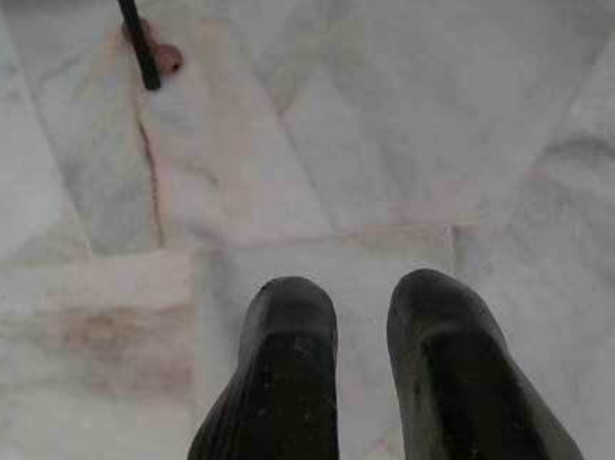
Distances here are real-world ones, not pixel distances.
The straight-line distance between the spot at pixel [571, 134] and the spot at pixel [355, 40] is 12.2 inches.
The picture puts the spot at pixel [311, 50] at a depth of 31.7 inches.
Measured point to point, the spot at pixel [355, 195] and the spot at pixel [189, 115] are 10.3 inches apart.
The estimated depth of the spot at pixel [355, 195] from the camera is 28.7 inches.
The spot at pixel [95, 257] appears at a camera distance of 30.6 inches.
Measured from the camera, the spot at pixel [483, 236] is 27.0 inches away.
